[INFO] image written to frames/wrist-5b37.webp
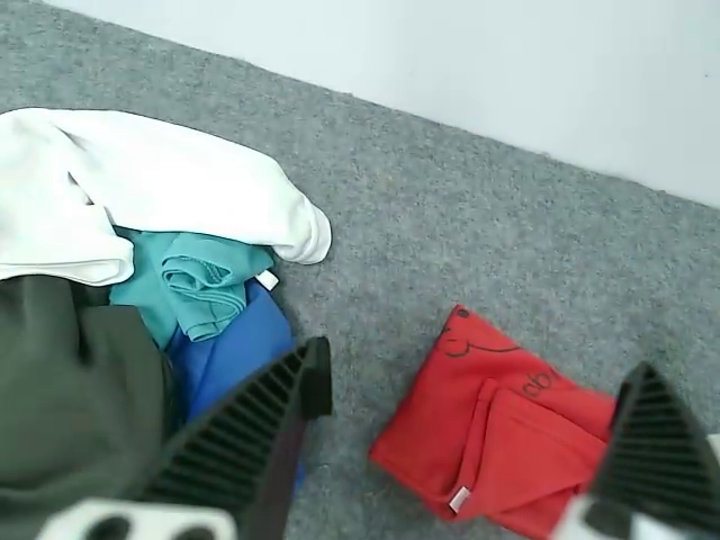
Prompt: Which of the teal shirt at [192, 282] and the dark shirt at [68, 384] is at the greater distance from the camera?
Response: The teal shirt

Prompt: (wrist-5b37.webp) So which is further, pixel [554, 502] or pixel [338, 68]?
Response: Pixel [338, 68]

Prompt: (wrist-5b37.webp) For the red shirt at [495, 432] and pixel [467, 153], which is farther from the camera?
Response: Pixel [467, 153]

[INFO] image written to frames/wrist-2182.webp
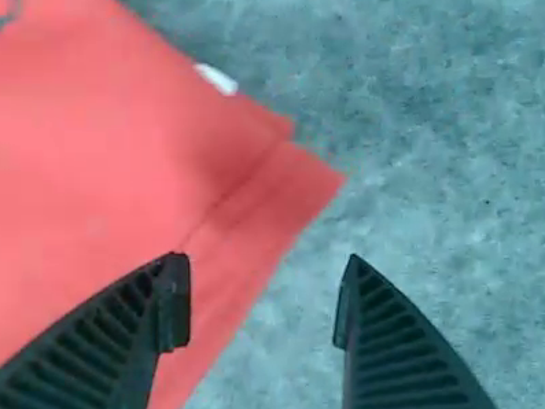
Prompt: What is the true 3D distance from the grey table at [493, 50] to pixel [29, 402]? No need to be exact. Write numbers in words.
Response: Fourteen centimetres

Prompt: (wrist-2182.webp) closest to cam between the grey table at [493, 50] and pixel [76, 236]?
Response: Pixel [76, 236]

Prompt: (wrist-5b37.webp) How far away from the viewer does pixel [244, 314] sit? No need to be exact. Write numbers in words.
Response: Thirty-two centimetres

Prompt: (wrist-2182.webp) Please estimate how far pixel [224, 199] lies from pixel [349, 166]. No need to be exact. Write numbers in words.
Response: Four centimetres

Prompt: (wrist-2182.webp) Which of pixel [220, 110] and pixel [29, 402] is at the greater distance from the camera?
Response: Pixel [220, 110]

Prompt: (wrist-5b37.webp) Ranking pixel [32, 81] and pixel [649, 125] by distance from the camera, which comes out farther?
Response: Pixel [649, 125]

